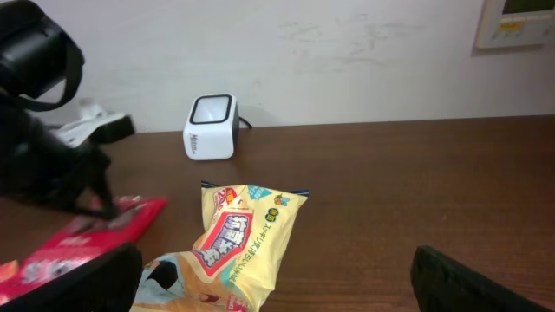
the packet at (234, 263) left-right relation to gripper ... Left
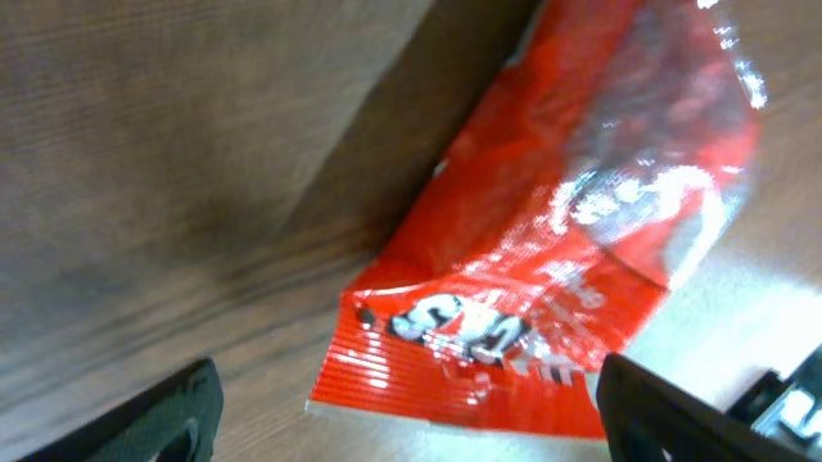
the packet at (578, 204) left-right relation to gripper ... Right
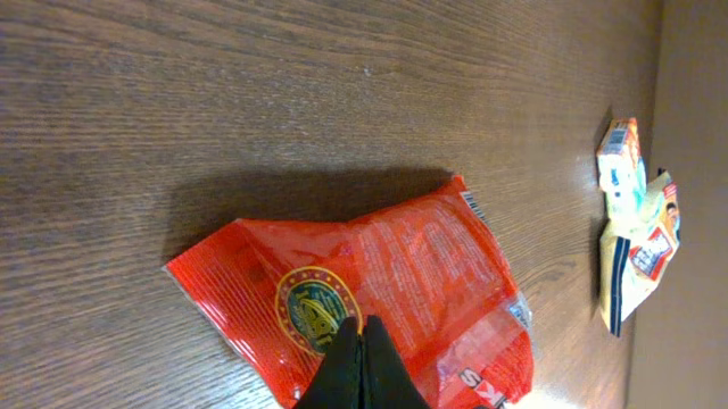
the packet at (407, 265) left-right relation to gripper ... Right
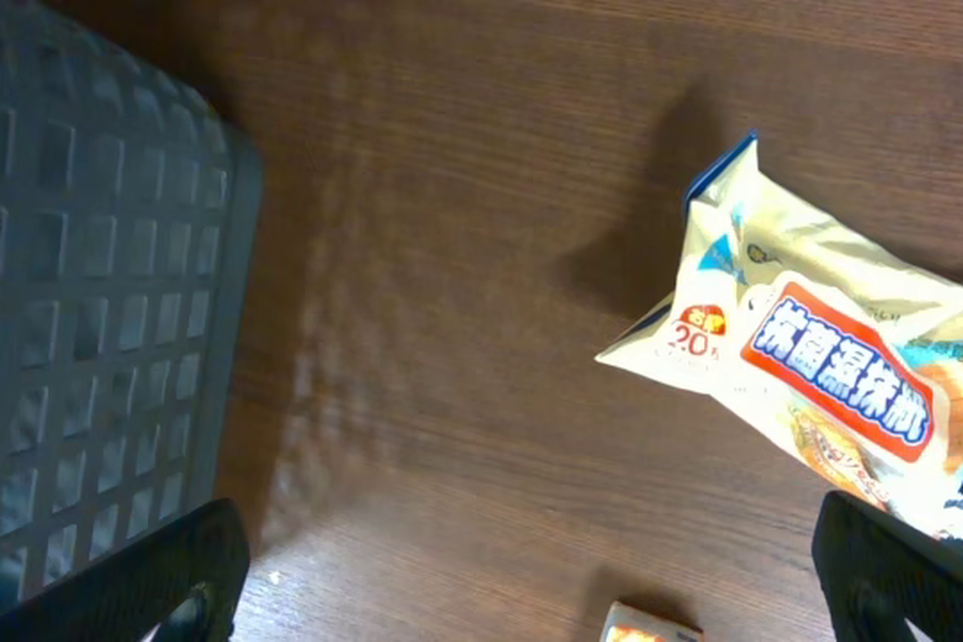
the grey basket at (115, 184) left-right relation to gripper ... Left
